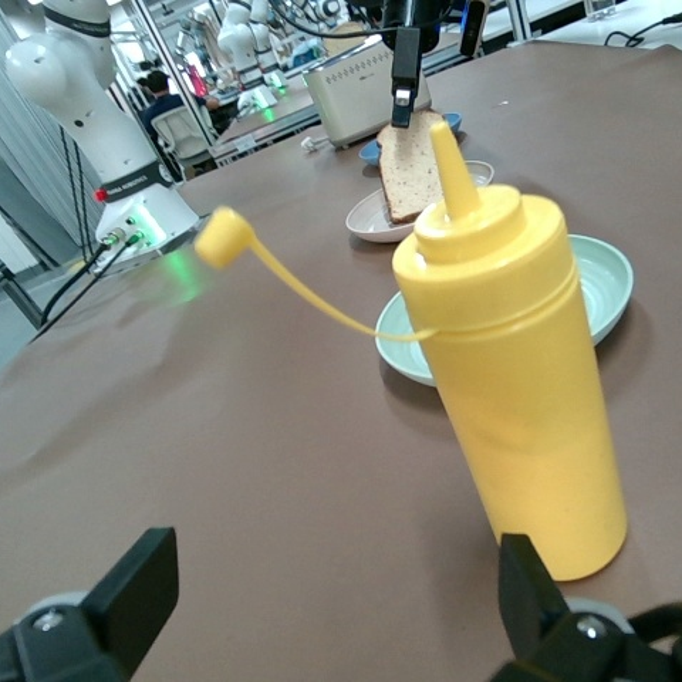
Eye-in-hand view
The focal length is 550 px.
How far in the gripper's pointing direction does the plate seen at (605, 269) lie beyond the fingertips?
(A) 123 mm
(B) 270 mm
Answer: (B) 270 mm
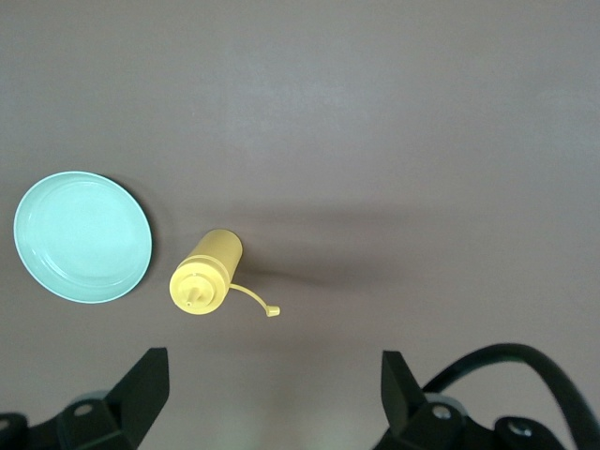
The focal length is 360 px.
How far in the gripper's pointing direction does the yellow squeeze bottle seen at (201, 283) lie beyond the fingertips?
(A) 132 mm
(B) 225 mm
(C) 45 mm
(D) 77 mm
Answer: (B) 225 mm
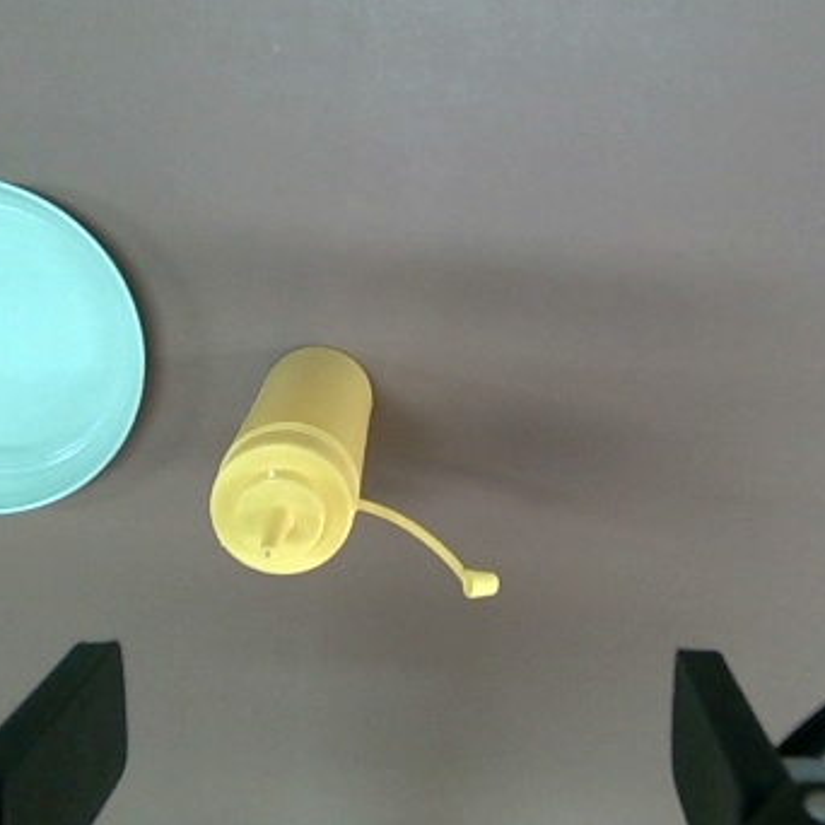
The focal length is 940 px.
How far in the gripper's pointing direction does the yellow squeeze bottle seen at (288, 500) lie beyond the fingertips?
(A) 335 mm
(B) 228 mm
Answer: (B) 228 mm
